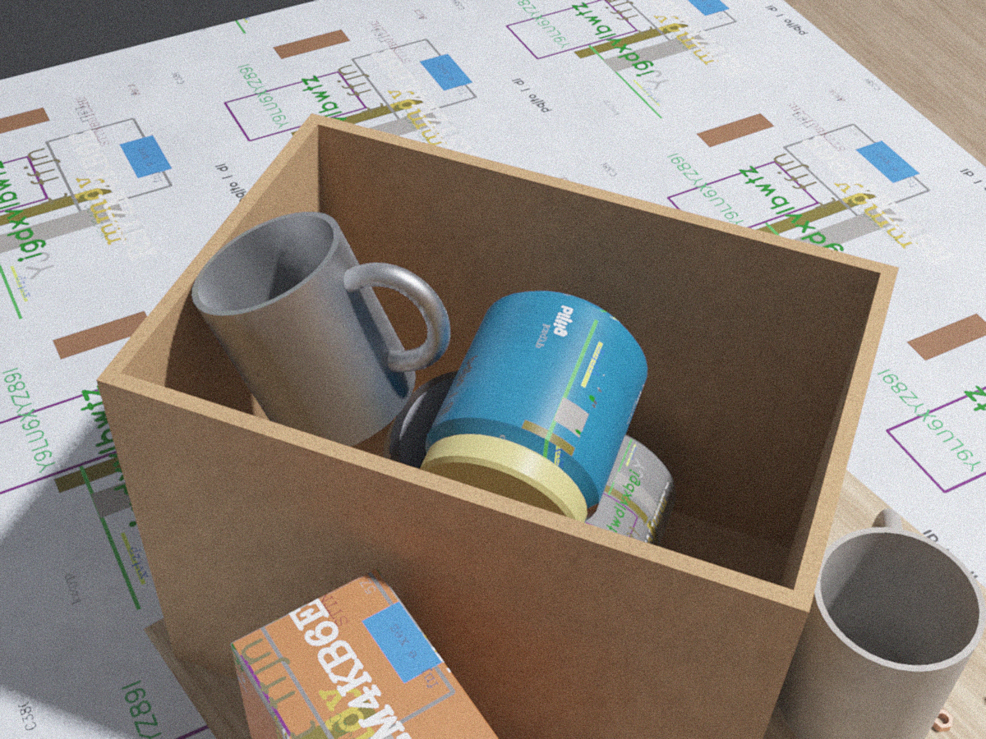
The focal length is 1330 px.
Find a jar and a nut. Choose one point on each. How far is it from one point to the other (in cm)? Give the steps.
Jar: pixel (540, 404), depth: about 57.2 cm
Nut: pixel (947, 720), depth: about 69.8 cm
Gap across the image: about 27.5 cm
Depth gap = 69.8 - 57.2 = 12.6 cm
Straight-line distance = sqrt(gap across the image^2 + depth gap^2) = sqrt(27.5^2 + 12.6^2) = 30.2 cm
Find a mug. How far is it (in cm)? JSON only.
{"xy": [890, 620], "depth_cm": 71.1}
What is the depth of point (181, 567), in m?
0.64
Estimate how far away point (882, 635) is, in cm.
72.3
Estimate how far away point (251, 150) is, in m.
1.01
